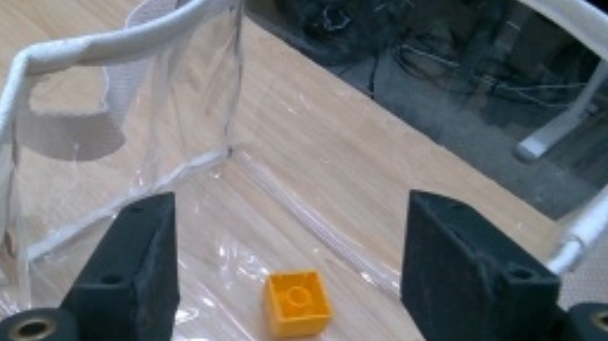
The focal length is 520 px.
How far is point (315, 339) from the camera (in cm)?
29.8
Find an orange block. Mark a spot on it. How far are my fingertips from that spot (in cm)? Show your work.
Where the fingertips would meet: at (290, 224), depth: about 11.2 cm
Orange block: at (296, 306), depth: about 29.0 cm
Ahead = object depth - fingertip depth = 29.0 - 11.2 = 17.8 cm
Right of the fingertips: about 1.8 cm
Down from the fingertips: about 5.6 cm
Straight-line distance = sqrt(ahead^2 + right^2 + down^2) = sqrt(17.8^2 + 1.8^2 + 5.6^2) = 18.7 cm
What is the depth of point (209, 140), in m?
0.367
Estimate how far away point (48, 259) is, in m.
0.306
